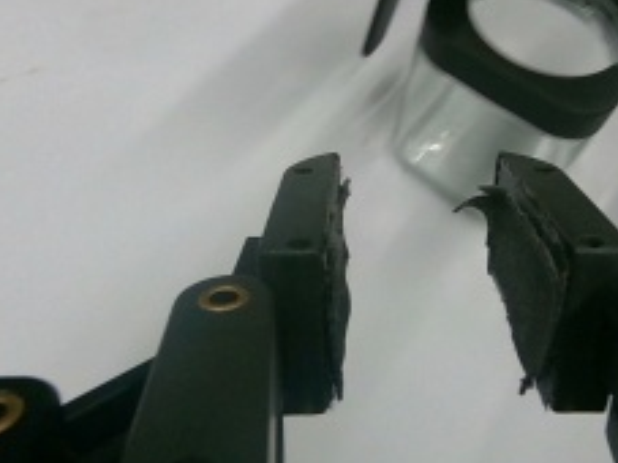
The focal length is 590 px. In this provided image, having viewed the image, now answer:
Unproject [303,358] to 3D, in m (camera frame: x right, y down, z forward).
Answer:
(-0.001, 0.017, 0.080)

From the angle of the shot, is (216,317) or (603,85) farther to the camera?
(603,85)

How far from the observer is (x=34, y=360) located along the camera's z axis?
0.706ft

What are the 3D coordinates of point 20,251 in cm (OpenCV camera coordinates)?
(-10.8, 0.7, 23.5)

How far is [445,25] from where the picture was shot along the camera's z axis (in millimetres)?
189

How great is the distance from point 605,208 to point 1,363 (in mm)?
250

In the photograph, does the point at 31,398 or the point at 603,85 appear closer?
the point at 31,398

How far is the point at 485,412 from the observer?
0.211m

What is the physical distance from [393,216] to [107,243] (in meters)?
0.115

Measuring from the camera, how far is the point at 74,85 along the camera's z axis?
27.4cm

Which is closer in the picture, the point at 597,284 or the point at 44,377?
the point at 597,284

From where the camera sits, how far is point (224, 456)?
0.177ft

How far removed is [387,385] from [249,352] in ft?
0.520

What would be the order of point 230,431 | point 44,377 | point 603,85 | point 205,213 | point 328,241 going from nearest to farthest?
point 230,431 < point 328,241 < point 603,85 < point 44,377 < point 205,213

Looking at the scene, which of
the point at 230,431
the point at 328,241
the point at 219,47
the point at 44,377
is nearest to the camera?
the point at 230,431

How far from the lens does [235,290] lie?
0.257ft

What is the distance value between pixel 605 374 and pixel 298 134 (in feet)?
0.669

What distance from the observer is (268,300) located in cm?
7.5

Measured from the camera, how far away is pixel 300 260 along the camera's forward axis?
0.080m

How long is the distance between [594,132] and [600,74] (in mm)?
18

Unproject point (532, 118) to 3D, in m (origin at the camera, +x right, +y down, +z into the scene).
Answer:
(0.073, -0.037, 0.184)

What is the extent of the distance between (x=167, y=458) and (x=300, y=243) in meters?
0.035

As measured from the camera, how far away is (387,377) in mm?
216
